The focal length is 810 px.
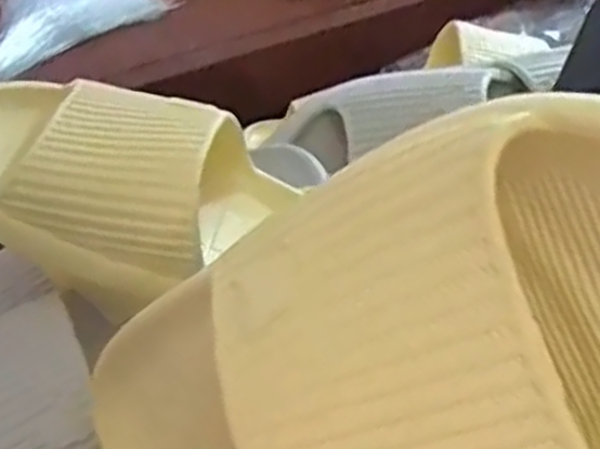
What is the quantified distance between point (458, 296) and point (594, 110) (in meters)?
0.046

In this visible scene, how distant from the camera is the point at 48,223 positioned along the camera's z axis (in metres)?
0.343

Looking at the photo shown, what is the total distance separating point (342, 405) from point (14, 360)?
23.1 cm

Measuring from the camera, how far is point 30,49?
2.125 ft

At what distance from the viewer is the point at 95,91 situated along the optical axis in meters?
0.379

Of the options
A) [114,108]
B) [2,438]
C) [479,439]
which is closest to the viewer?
[479,439]

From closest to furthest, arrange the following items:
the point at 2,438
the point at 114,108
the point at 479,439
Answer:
the point at 479,439 < the point at 2,438 < the point at 114,108

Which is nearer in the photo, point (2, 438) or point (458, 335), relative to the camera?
point (458, 335)

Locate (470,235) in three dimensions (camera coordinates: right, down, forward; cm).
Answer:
(3.6, 0.3, 17.5)

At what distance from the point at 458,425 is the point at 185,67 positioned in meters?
0.525

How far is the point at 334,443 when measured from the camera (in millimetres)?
178

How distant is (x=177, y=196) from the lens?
337 mm

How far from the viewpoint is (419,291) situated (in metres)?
0.178

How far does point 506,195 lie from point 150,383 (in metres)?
0.166

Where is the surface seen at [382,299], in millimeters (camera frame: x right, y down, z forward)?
(18, 17, 181)

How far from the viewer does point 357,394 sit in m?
0.178

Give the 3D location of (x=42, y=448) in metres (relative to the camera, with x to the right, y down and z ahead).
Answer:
(-0.112, 0.097, 0.336)

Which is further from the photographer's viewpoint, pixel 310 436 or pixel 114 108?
pixel 114 108

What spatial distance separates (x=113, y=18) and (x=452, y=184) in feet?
2.004

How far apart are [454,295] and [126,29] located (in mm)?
621

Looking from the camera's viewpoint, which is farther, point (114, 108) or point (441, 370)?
point (114, 108)

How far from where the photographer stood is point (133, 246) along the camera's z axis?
0.348 meters

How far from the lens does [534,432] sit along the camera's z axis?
167 mm
